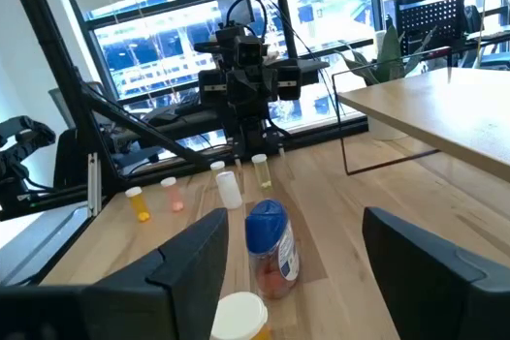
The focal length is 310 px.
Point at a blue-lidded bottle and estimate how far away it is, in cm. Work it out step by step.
Location: (270, 238)
Edges: (260, 203), (282, 295)
Size in the image = sqrt((282 - 260)^2 + (295 - 203)^2) = 95 px
Actual size: about 10.0 cm
Depth = focal length * actual size / size in the image = 310 * 10.0 / 95 = 32.6 cm
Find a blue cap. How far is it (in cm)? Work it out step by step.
Location: (268, 218)
Edges: (245, 226), (285, 226)
Size in the image = 285 - 245 = 40 px
Actual size: about 4.0 cm
Depth = focal length * actual size / size in the image = 310 * 4.0 / 40 = 31.0 cm
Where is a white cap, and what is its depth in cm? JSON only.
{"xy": [241, 316], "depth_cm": 23.5}
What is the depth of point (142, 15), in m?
3.481
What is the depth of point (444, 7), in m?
2.325
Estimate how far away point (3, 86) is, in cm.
270.4
